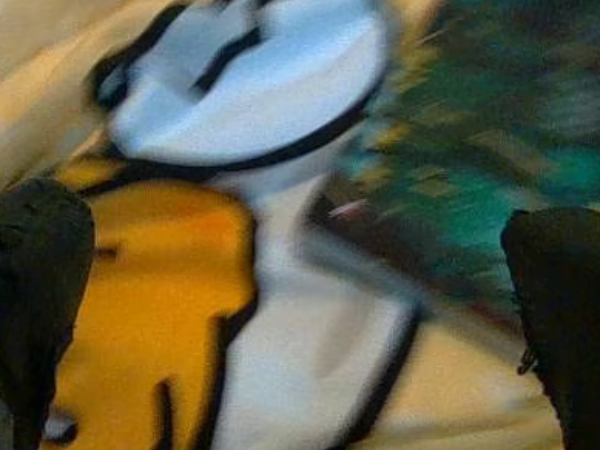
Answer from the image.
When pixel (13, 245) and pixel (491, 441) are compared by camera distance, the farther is pixel (491, 441).
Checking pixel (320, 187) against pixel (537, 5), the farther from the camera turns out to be pixel (537, 5).
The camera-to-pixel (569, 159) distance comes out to 0.19 meters.
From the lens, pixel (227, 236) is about 0.19 meters away.
